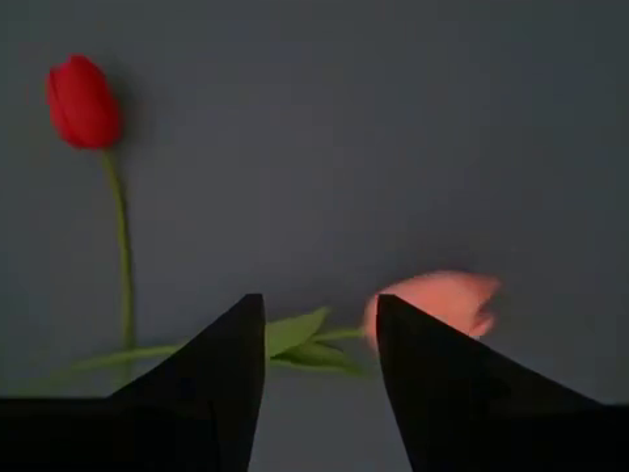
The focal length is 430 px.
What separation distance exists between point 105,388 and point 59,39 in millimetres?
223

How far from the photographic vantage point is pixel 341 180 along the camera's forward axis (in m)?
0.198

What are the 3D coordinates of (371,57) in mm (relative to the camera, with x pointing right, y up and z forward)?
(24, 77, 186)

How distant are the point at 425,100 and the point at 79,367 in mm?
271

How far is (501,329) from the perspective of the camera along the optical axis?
182 millimetres

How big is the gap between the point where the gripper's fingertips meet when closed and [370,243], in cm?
9.2

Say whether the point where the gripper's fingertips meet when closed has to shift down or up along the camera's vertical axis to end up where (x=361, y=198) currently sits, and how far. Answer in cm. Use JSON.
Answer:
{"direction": "up", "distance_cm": 3.6}

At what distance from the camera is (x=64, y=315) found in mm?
276

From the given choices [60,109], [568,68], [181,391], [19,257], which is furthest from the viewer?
[19,257]

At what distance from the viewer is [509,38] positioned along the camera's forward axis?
0.551ft

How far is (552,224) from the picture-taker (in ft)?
0.562

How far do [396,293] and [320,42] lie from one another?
116 mm

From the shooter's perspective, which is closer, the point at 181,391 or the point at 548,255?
the point at 181,391

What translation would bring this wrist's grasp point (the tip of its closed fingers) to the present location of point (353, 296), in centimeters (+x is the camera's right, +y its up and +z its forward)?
(1.5, -1.0, 9.3)

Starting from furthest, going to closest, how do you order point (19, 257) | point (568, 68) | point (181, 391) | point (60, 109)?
point (19, 257) → point (60, 109) → point (568, 68) → point (181, 391)

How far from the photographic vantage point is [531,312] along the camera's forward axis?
0.178 meters

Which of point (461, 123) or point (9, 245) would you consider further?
point (9, 245)

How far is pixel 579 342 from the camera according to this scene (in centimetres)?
17.3

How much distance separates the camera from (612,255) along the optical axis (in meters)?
0.166

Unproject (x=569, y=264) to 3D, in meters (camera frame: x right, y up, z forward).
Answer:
(0.098, -0.011, 0.171)

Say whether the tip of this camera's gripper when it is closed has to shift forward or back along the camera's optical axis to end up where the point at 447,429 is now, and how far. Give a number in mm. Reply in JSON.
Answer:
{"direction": "back", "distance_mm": 39}

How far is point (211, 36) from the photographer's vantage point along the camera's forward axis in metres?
0.211

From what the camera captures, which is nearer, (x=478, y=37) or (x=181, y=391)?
(x=181, y=391)

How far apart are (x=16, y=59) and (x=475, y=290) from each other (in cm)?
30.4

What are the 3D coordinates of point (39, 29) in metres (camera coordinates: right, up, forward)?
(-0.171, 0.129, 0.251)

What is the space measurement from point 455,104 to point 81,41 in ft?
0.701

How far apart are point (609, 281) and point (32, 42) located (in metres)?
0.334
